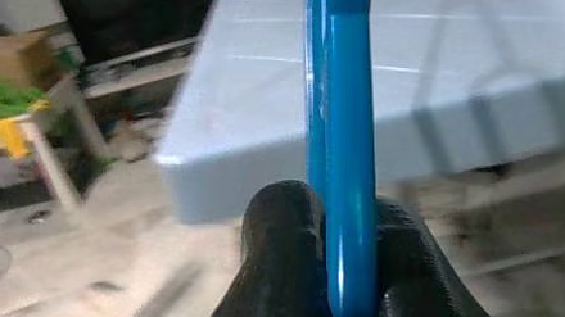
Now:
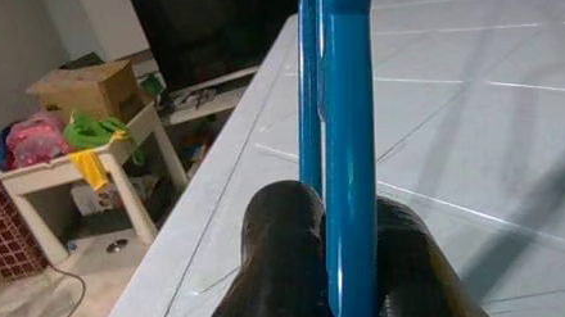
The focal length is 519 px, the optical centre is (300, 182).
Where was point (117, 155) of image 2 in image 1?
[40, 125]
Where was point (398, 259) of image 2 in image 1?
on the gripper
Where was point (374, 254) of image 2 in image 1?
on the gripper
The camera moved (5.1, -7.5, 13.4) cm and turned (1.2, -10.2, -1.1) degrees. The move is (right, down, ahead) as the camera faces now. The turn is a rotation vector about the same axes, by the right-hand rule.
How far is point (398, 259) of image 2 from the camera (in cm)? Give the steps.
In image 1: it moves with the camera, so can't triangulate
Depth by eye ≈ 6.7 cm
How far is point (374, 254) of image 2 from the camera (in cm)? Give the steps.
In image 1: it moves with the camera, so can't triangulate
Depth by eye ≈ 6.4 cm
